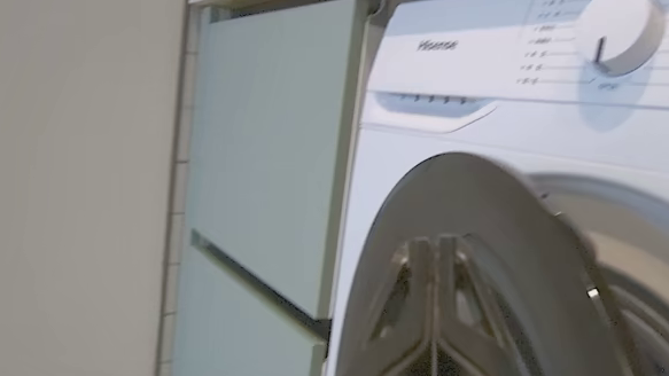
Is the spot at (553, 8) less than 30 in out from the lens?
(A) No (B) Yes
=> B
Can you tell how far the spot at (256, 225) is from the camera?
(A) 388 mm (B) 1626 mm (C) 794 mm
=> C
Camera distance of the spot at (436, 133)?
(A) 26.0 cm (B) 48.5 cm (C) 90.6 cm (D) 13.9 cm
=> B
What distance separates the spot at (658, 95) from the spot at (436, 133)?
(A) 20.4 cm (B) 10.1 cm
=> A
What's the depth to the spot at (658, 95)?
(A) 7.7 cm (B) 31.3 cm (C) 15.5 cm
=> B
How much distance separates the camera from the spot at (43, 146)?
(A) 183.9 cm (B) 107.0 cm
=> B
